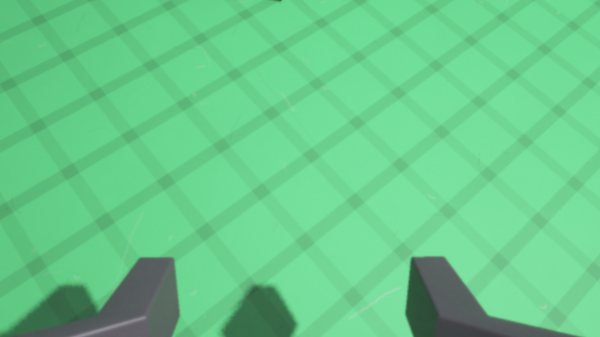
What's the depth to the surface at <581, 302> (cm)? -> about 19.5 centimeters
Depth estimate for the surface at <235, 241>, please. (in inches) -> about 7.7 inches
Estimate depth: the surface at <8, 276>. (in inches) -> about 7.2 inches
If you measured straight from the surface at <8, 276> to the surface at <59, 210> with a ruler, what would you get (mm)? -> about 32 millimeters
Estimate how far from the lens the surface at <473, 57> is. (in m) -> about 0.256 meters
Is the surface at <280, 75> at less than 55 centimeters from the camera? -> yes
